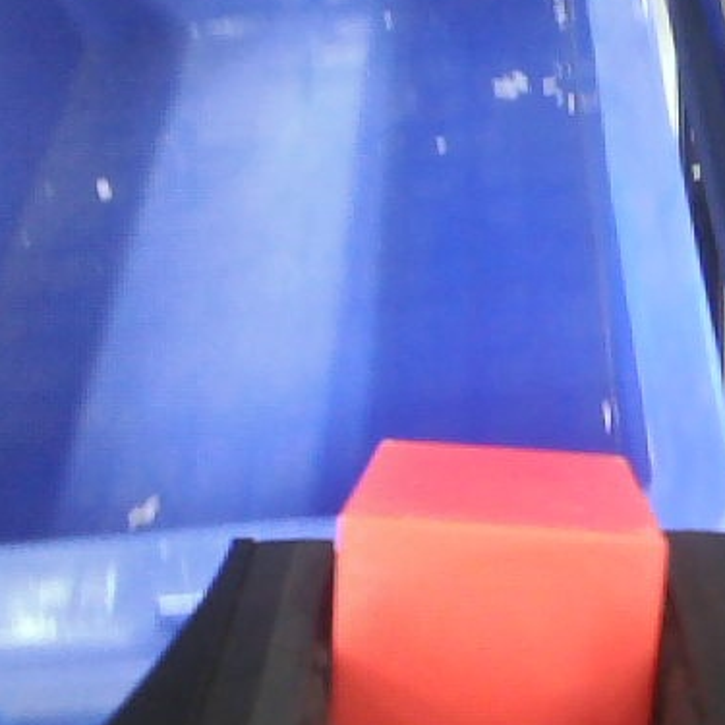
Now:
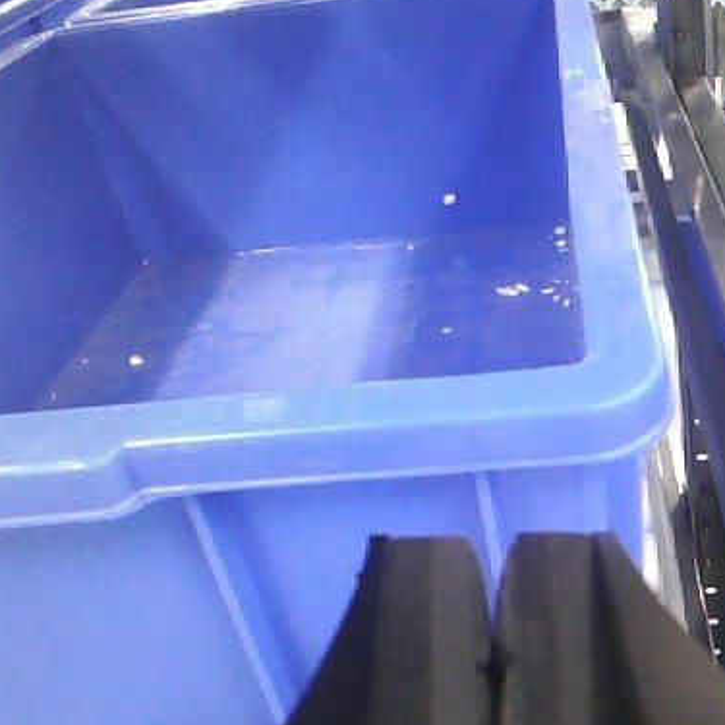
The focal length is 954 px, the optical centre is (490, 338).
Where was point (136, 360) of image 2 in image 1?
[104, 189]
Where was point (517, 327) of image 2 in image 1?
[519, 141]
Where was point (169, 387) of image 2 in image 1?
[147, 229]
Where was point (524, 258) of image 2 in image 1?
[521, 34]
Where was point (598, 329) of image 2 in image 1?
[658, 428]
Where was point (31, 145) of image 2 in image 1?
out of view
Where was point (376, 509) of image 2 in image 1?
hidden
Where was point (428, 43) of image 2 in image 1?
out of view
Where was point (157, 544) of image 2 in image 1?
hidden
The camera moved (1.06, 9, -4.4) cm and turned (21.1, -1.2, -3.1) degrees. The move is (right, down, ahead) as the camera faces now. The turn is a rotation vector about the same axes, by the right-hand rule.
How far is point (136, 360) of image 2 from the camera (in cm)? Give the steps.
In image 1: (104, 189)
Lens distortion: small
Without the rotation = (104, 189) rotated by (-21.1, 1.2, 3.1) degrees = (124, 524)
Shift in y = 524 - 360 = 164 px
Pixels from centre = 524 - 338 = 186 px
Depth = (focal length * move down - pixels from centre * move ahead) / shift = (954 * 9 - 186 * (-4.4)) / 164 = (8586 - (-818.4)) / 164 = 9404.4 / 164 = 57.3 cm
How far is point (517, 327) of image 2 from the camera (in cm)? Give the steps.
In image 1: (519, 141)
Lens distortion: small
Without the rotation = (519, 141) rotated by (-21.1, 1.2, 3.1) degrees = (540, 499)
Shift in y = 499 - 327 = 172 px
Pixels from centre = 499 - 338 = 161 px
Depth = (focal length * move down - pixels from centre * move ahead) / shift = (954 * 9 - 161 * (-4.4)) / 172 = (8586 - (-708.4)) / 172 = 9294.4 / 172 = 54.0 cm
